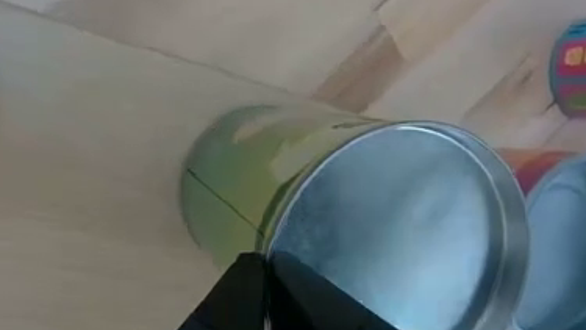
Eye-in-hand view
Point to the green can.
(x=369, y=238)
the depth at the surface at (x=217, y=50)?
23.9 centimetres.
